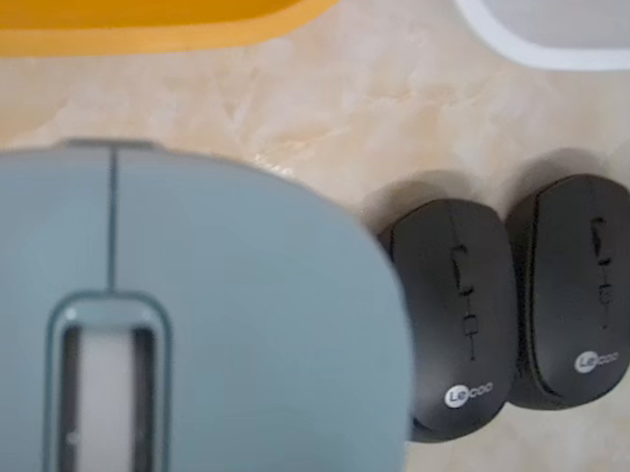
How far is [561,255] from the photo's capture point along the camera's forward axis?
0.292 m

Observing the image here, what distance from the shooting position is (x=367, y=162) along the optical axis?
26.0 cm

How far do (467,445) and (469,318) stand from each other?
93mm

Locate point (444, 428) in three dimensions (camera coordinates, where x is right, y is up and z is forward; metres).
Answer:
(0.044, -0.069, 0.281)

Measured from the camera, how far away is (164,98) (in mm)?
208

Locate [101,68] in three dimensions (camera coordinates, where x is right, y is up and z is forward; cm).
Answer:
(-6.8, 5.1, 19.3)

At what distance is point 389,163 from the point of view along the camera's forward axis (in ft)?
0.871

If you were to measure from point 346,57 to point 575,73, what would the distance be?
4.17 inches

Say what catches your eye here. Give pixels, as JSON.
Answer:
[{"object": "light blue mouse", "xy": [102, 450]}]

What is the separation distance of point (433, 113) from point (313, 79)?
55 millimetres

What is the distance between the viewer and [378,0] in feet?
0.786

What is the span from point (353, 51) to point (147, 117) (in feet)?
0.263

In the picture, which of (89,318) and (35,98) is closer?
(89,318)

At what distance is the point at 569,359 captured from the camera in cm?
30.2

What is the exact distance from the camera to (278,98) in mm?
231

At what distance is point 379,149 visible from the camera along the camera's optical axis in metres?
0.261
